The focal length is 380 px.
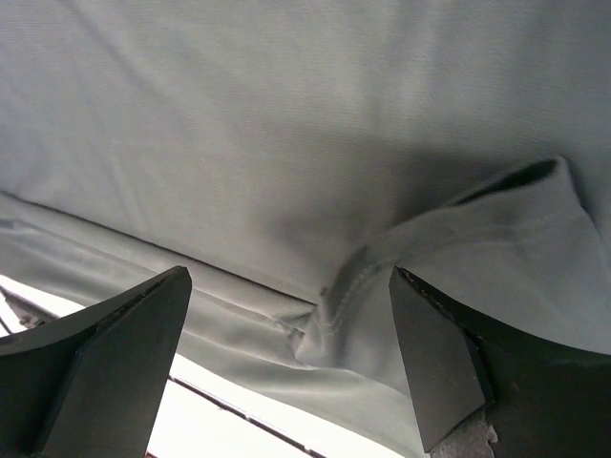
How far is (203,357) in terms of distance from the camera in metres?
0.328

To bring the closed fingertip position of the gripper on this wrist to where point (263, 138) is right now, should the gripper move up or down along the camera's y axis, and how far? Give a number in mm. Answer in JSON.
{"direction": "up", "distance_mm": 58}

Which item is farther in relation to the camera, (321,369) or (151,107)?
(321,369)

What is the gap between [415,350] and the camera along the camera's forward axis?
0.389ft

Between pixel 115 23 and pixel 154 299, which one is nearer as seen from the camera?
pixel 154 299

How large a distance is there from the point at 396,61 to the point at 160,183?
149 mm

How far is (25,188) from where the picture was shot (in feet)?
0.990

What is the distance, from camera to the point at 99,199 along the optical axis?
25.7 centimetres

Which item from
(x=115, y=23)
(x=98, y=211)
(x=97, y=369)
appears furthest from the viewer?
(x=98, y=211)

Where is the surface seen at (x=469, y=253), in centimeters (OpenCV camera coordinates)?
(6.5, 0.7, 14.7)

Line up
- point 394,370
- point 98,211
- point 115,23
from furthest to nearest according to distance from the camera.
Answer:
1. point 98,211
2. point 394,370
3. point 115,23

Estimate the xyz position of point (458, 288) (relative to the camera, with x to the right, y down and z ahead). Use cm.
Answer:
(6.5, 2.3, 15.9)

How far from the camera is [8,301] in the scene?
0.530 meters

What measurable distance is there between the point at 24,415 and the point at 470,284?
149mm

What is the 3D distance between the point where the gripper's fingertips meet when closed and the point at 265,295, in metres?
0.081

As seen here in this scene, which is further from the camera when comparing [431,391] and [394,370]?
[394,370]

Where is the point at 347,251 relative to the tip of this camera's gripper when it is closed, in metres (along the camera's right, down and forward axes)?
(0.026, -0.009, 0.028)

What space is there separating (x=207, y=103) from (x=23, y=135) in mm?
175

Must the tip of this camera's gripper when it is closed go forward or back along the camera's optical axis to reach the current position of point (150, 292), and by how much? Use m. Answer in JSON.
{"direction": "back", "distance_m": 0.037}

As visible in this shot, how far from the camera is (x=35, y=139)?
250mm

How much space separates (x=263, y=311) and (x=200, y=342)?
0.352 ft

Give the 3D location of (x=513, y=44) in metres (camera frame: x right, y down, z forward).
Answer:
(0.058, -0.053, 0.103)

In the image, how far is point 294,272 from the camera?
20.4 centimetres

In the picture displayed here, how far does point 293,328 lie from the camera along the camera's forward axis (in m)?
0.235

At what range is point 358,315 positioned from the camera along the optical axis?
0.614ft

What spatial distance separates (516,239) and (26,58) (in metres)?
0.262

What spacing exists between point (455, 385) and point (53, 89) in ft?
0.808
